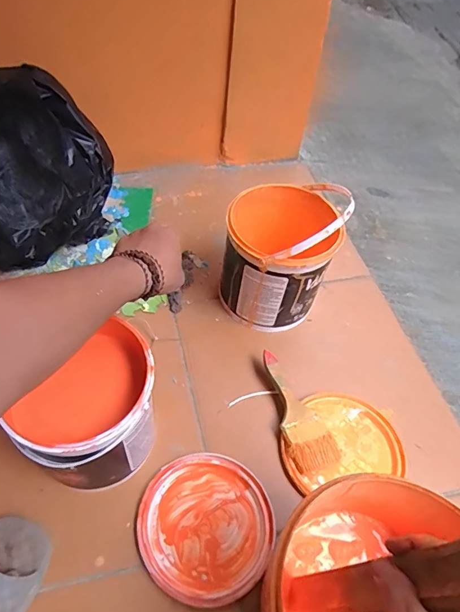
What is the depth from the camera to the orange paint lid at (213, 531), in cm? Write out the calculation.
Edge pixels: (204, 453), (204, 608)
Real size parallel to the image plane: about 20.5 cm
Size in pixels = 608 - 453 = 155 px
Focal length: about 430 px
Depth = focal length * real size / size in pixels = 430 * 20.5 / 155 = 56.9 cm
